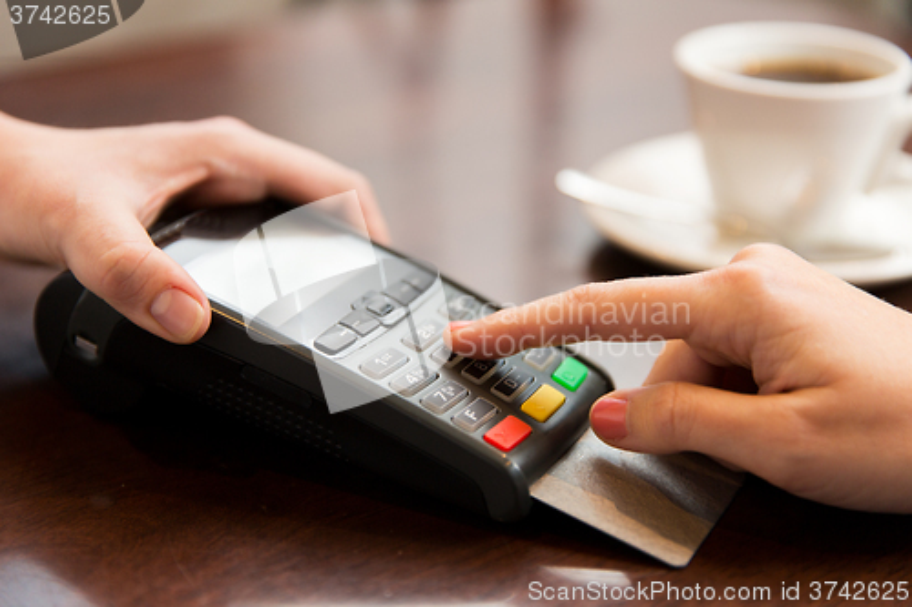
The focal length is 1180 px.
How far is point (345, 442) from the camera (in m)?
0.31
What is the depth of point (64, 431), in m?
0.34
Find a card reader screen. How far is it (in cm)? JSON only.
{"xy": [272, 261], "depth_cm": 34.7}
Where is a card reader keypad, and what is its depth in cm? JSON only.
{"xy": [455, 378], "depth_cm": 32.3}
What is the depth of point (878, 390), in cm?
29.4
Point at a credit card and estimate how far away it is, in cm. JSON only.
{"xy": [641, 496], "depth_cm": 30.6}
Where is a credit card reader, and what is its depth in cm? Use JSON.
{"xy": [336, 360], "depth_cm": 31.3}
